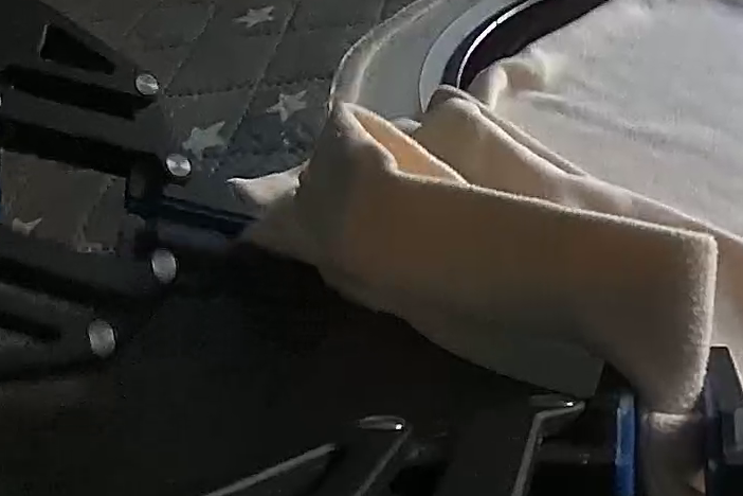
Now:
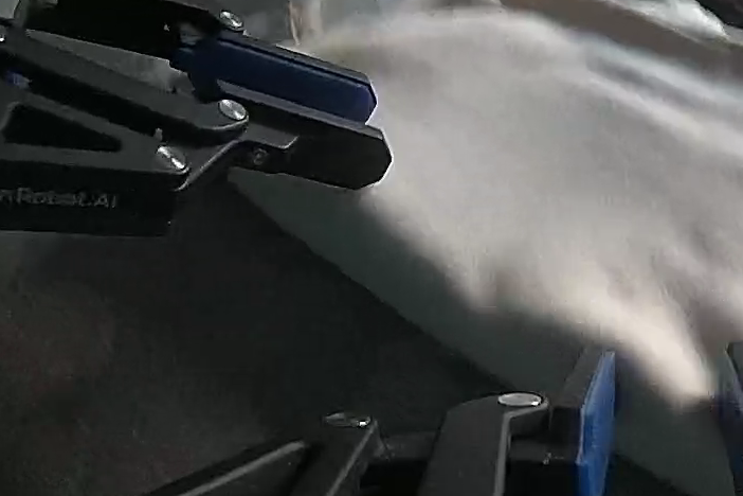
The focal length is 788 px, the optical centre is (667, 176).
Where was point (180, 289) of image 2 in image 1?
[183, 381]
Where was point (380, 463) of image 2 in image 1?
on the gripper
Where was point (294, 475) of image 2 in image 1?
on the gripper
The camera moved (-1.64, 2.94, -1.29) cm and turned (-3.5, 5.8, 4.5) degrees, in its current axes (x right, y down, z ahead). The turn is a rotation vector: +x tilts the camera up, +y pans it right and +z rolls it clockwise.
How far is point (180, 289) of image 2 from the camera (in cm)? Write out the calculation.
In image 1: (183, 381)
Lens distortion: too large to triangulate
Depth by eye: about 20.5 cm
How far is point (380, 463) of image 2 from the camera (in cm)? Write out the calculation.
In image 1: it moves with the camera, so can't triangulate
Depth by eye: about 8.2 cm
